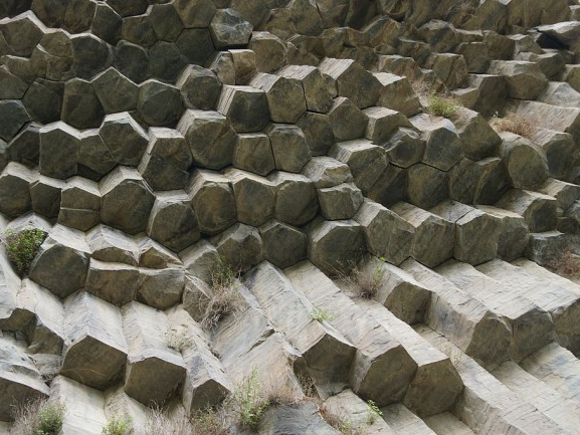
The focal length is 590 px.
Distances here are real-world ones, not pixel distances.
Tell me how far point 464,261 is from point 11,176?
23.5 ft

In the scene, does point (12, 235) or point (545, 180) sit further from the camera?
point (545, 180)

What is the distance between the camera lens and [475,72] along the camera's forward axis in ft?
44.4

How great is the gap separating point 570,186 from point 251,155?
19.1 feet

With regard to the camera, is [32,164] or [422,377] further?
[32,164]

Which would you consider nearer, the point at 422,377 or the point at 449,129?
the point at 422,377

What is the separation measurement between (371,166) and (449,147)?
1508 mm

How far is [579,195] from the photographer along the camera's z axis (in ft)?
35.5

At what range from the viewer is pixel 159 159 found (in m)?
9.28

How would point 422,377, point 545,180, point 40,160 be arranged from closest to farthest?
point 422,377, point 40,160, point 545,180

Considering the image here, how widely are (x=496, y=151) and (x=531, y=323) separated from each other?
3767 millimetres

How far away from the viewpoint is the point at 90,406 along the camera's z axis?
6614mm

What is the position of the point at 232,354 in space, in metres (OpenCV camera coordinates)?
(-0.74, 1.76, 7.57)

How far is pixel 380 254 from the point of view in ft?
29.9

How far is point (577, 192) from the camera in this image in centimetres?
1075

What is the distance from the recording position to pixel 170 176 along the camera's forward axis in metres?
9.36

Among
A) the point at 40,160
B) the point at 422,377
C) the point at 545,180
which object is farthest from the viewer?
the point at 545,180

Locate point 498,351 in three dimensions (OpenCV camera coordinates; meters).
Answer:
(2.81, 1.81, 8.00)

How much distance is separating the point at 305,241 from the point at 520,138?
4561mm

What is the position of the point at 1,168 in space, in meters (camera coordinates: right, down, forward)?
(-4.53, -0.77, 9.20)

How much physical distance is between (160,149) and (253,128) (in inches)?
63.7

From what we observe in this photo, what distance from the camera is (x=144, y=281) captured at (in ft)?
27.1

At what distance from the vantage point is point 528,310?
8251mm
